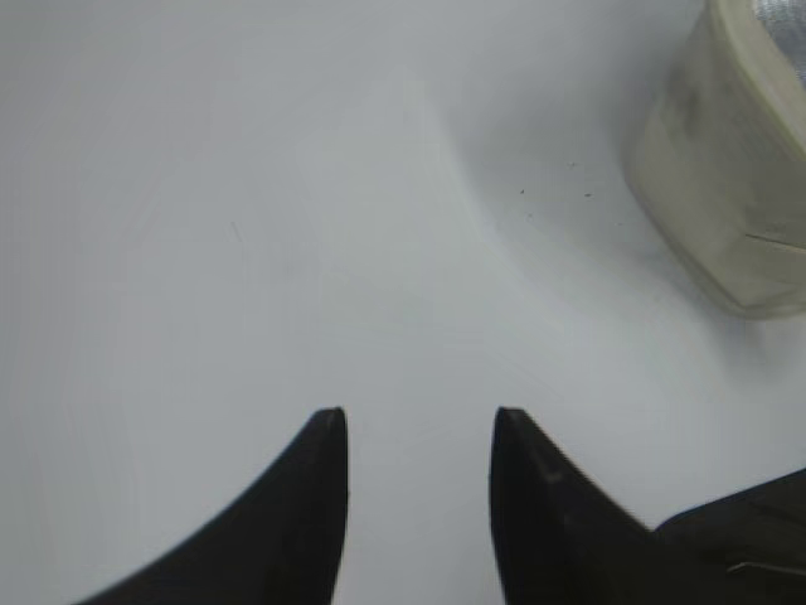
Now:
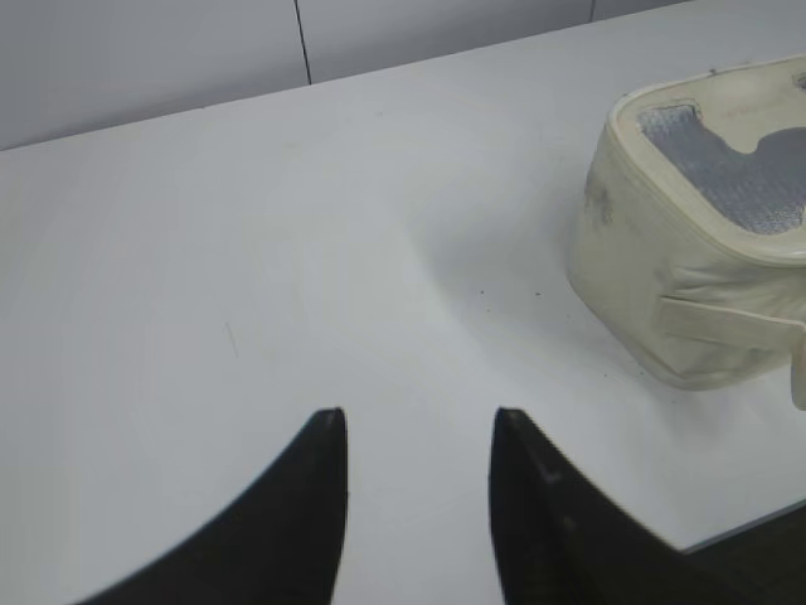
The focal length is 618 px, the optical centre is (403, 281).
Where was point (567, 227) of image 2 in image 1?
[629, 106]
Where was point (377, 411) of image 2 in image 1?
[403, 335]
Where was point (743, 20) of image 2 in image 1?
out of view
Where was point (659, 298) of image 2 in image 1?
[740, 231]
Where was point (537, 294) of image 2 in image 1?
[587, 195]
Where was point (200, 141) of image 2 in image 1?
out of view
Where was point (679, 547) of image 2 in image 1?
[719, 496]
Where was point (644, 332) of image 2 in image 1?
[712, 259]
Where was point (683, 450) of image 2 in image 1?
[735, 390]
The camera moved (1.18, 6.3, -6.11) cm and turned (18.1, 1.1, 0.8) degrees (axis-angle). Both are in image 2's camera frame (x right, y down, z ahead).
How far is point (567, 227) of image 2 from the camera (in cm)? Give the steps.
Same point in image 1: (629, 106)
Lens distortion: small
With the camera's turn undone = (629, 106) rotated by (-18.1, -1.1, -0.8) degrees = (606, 303)
Shift in y = 303 - 227 = 76 px
Pixels from centre = 303 - 281 = 22 px
Depth = (focal length * move down - pixels from centre * move ahead) / shift = (618 * 6.3 - 22 * (-6.11)) / 76 = (3893.4 - (-134.42)) / 76 = 4027.82 / 76 = 53.0 cm
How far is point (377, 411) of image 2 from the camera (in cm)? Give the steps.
Same point in image 1: (403, 335)
Lens distortion: small
With the camera's turn undone = (403, 335) rotated by (-18.1, -1.1, -0.8) degrees = (393, 545)
Shift in y = 545 - 411 = 134 px
Pixels from centre = 545 - 281 = 264 px
Depth = (focal length * move down - pixels from centre * move ahead) / shift = (618 * 6.3 - 264 * (-6.11)) / 134 = (3893.4 - (-1613.04)) / 134 = 5506.44 / 134 = 41.1 cm
